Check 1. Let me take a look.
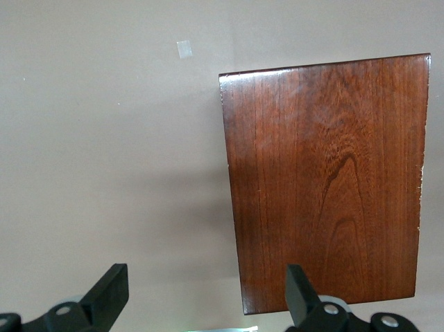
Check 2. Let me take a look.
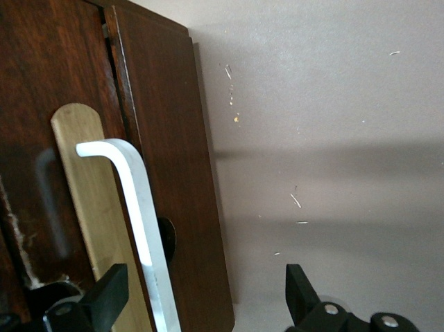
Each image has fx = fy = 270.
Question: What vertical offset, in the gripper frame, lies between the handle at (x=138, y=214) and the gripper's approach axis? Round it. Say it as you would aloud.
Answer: Up four centimetres

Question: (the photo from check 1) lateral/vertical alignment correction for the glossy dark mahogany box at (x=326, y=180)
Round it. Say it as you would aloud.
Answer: Right fourteen centimetres, then up three centimetres

